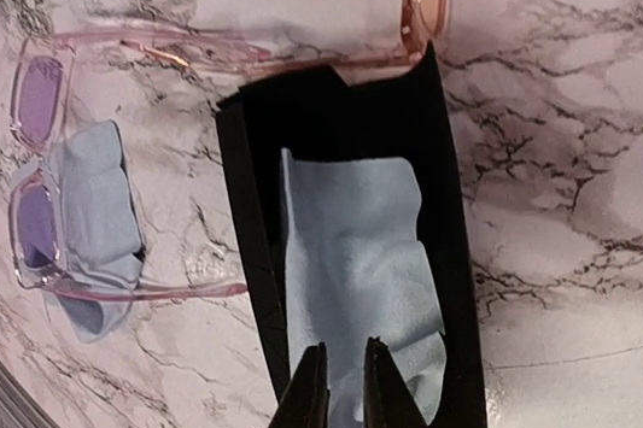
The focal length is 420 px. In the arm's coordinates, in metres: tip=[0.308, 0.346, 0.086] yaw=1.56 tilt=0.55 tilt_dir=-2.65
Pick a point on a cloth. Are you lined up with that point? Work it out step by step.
Cloth: at (357, 275)
Going straight down, the gripper lands at: (390, 292)
Gap right in the image ≈ -0.012 m
Gap up in the image ≈ 0.007 m
Image right, in the arm's axes = (cos(yaw), sin(yaw)) = (cos(1.56), sin(1.56)) = (0.011, 1.000)
Image up, in the arm's axes = (-sin(yaw), cos(yaw)) = (-1.000, 0.011)
Move = gap right × image right + gap up × image up = -0.012 × (0.011, 1.000) + 0.007 × (-1.000, 0.011) = (-0.007, -0.012) m
New position = tip + move = (0.308, 0.346) + (-0.007, -0.012) = (0.301, 0.334) m
Distance to move = √((-0.007)² + (-0.012)²) = 0.014 m
Lined up (within 0.02 m)? 0.014 < 0.02, so yes
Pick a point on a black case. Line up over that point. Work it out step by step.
Black case: at (307, 112)
Going straight down, the gripper lands at: (390, 292)
Gap right in the image ≈ -0.030 m
Gap up in the image ≈ 0.069 m
Image right, in the arm's axes = (cos(yaw), sin(yaw)) = (cos(1.56), sin(1.56)) = (0.011, 1.000)
Image up, in the arm's axes = (-sin(yaw), cos(yaw)) = (-1.000, 0.011)
Move = gap right × image right + gap up × image up = -0.030 × (0.011, 1.000) + 0.069 × (-1.000, 0.011) = (-0.069, -0.029) m
New position = tip + move = (0.308, 0.346) + (-0.069, -0.029) = (0.239, 0.317) m
Distance to move = √((-0.069)² + (-0.029)²) = 0.075 m
Lined up before the move (within 0.02 m)? 0.075 ≥ 0.02, so no
